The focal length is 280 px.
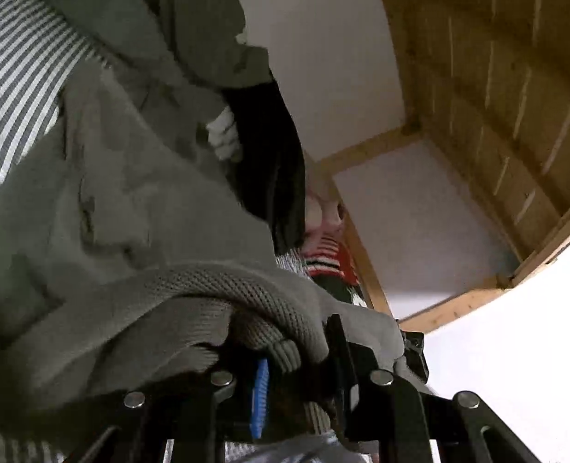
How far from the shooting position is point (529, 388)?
771mm

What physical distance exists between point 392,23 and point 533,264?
1225 millimetres

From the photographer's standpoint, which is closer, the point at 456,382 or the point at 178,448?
the point at 178,448

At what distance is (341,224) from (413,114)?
3.401ft

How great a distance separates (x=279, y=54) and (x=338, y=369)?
1.31 meters

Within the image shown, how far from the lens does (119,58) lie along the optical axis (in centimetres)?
31.9

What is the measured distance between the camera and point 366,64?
1210 mm

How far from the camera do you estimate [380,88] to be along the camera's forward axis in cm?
136.2

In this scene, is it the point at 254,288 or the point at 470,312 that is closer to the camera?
the point at 254,288

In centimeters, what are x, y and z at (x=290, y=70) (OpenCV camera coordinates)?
(1.4, -74.9, 116.8)

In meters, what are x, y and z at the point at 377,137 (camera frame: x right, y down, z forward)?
(0.575, -0.612, 1.687)

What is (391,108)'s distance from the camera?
1.51 m

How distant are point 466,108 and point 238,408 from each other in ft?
4.50

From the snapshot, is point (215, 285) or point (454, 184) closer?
point (215, 285)

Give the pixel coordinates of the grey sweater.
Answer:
(132,247)

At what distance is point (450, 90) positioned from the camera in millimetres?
1045

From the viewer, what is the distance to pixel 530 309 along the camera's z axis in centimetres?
91.2

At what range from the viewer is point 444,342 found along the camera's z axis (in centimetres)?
105.2
